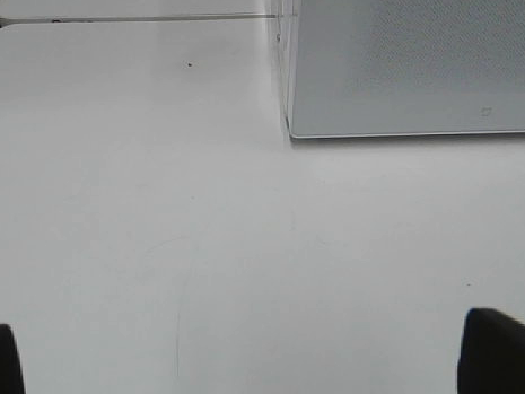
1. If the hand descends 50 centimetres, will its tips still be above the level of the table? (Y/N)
N
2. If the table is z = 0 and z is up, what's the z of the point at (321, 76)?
8.3 centimetres
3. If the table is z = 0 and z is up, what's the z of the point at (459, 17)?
12.9 centimetres
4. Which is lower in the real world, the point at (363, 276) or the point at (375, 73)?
the point at (363, 276)
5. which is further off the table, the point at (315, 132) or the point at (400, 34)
the point at (400, 34)
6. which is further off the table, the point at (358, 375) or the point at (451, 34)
the point at (451, 34)
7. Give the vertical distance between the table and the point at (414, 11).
13.5 centimetres
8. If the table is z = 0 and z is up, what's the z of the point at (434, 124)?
2.4 centimetres
